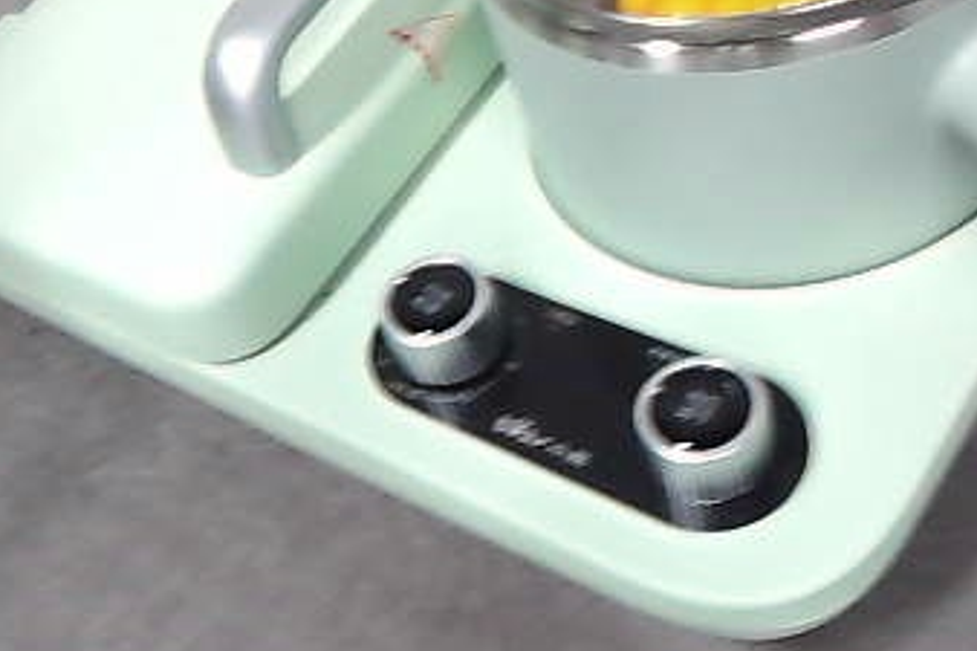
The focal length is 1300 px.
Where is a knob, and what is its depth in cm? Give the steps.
Location: (440, 316)
Opposite edges: (443, 258), (443, 386)
Size in the image = 386 - 258 = 128 px
Physical size: about 3.8 cm
Depth = focal length * physical size / size in the image = 1300 * 3.8 / 128 = 38.6 cm
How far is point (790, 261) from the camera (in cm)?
35.1
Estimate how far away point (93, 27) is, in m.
0.458
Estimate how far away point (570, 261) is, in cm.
38.7
